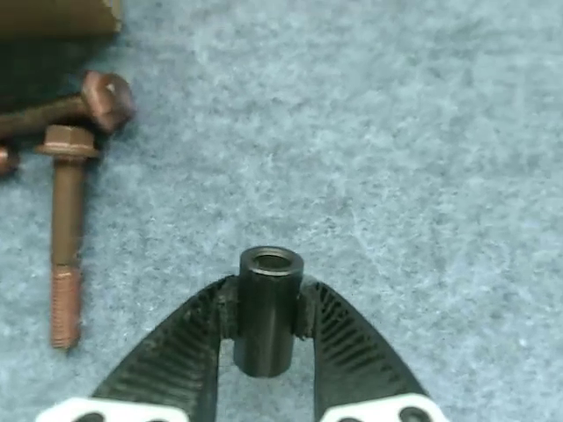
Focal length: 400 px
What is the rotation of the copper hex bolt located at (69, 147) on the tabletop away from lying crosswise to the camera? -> About 81 deg
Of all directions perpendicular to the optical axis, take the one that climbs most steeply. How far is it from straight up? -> About 88 deg
